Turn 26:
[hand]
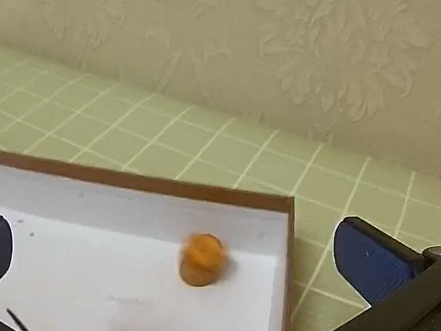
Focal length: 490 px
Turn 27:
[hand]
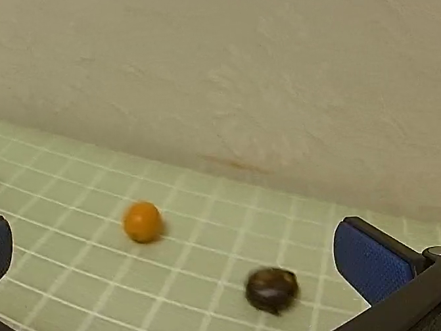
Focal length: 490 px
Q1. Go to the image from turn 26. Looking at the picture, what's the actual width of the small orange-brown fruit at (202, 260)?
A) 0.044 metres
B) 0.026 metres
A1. B) 0.026 metres

